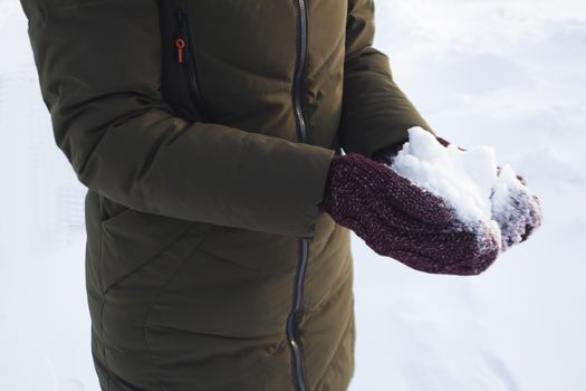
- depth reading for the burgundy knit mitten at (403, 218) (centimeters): 95
